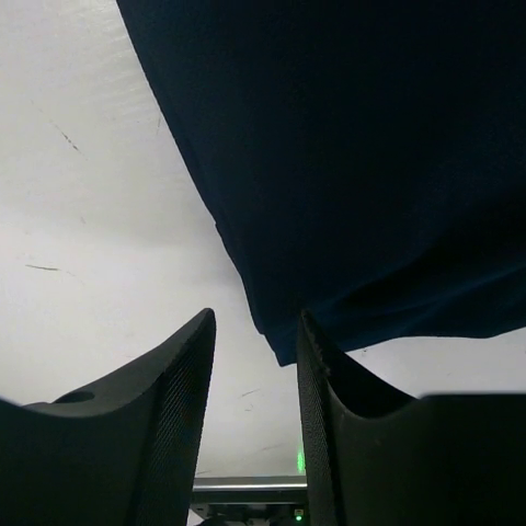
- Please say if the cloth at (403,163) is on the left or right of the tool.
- right
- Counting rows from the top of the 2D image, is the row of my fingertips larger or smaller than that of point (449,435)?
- smaller
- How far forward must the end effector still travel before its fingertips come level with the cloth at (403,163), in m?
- approximately 0.023 metres
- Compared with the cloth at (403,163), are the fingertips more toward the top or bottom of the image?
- bottom
